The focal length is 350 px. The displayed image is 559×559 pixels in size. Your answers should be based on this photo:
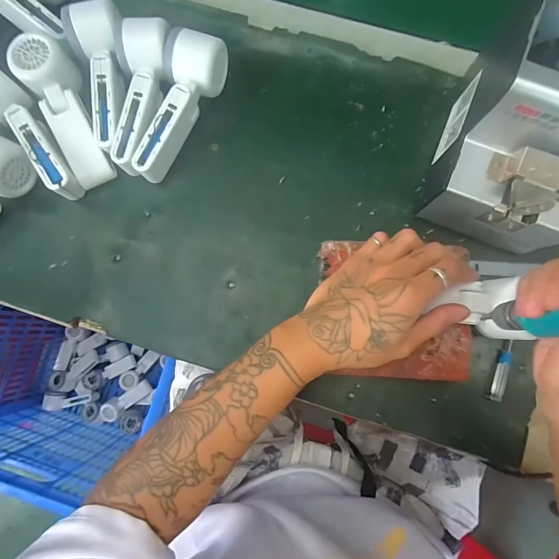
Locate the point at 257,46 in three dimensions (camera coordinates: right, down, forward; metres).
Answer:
(-0.026, -0.276, 0.410)

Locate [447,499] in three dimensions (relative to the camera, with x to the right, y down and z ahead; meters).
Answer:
(0.237, 0.310, 0.489)

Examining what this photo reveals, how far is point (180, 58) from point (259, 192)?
15.9cm

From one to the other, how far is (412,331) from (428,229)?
5.96 inches

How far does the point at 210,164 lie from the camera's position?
0.402 m

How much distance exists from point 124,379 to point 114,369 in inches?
2.61

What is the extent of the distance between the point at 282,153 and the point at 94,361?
93.3 cm

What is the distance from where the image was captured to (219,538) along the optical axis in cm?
39.2

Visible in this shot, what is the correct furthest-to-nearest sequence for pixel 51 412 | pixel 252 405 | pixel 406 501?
pixel 51 412 > pixel 406 501 > pixel 252 405

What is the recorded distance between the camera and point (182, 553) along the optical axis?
415 mm

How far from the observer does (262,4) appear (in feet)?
1.371

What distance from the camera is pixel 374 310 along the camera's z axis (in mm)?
273

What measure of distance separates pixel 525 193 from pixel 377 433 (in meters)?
0.397

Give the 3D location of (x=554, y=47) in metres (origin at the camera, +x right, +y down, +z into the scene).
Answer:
(0.245, -0.206, 0.308)

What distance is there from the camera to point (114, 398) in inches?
40.55

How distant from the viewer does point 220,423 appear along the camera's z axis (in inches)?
11.07

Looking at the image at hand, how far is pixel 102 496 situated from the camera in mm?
277

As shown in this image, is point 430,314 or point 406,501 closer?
point 430,314

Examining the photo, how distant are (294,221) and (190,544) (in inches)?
15.84

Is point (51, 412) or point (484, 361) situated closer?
point (484, 361)

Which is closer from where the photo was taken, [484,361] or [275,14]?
[484,361]

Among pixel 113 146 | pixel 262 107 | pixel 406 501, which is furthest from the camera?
pixel 406 501

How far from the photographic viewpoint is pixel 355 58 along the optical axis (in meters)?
0.408
